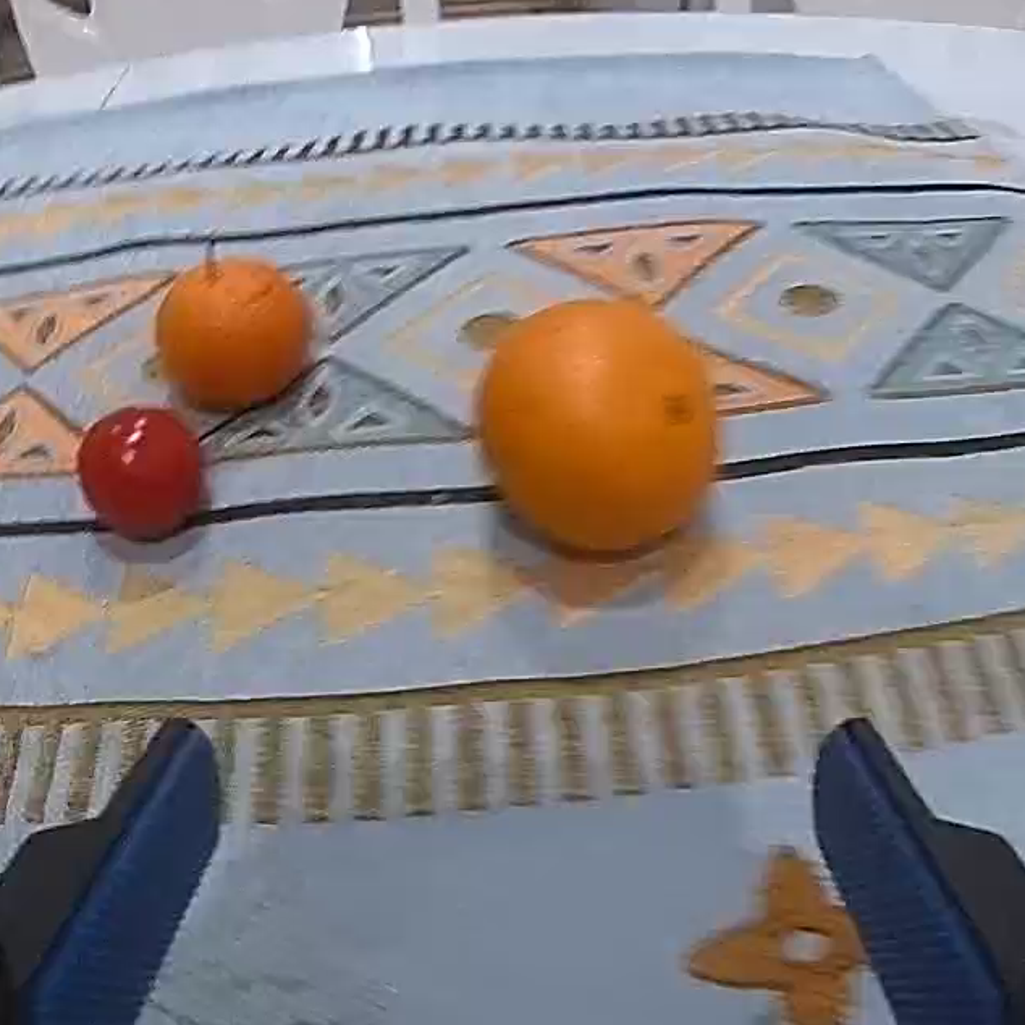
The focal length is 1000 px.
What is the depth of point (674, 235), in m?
0.33
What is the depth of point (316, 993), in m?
0.17
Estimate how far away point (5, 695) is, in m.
0.21
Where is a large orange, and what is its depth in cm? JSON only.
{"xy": [594, 408], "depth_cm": 21.1}
